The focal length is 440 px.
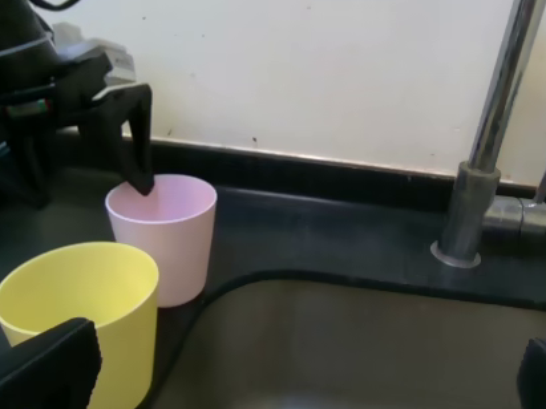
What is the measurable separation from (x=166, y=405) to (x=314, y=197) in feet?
1.024

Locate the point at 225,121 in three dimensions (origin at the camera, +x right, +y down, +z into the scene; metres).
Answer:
(-0.057, -0.101, 0.535)

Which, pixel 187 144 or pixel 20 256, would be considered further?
pixel 187 144

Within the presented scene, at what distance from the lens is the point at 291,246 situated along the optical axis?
1.449 feet

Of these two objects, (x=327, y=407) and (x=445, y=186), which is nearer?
(x=327, y=407)

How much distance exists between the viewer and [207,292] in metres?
0.371

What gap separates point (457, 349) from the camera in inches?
15.94

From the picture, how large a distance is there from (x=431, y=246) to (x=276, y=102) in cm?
24.1

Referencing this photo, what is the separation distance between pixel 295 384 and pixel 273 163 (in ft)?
0.820

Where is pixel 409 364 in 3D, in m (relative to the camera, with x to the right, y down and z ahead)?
(0.134, 0.156, 0.416)

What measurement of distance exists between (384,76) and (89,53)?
0.308 meters

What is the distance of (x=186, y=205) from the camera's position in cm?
36.2

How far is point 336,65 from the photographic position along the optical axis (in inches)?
19.18

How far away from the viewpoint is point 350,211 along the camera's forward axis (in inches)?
20.45

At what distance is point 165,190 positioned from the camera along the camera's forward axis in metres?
0.358

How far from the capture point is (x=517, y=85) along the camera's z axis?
0.359 meters

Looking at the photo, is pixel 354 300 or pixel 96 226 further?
pixel 96 226

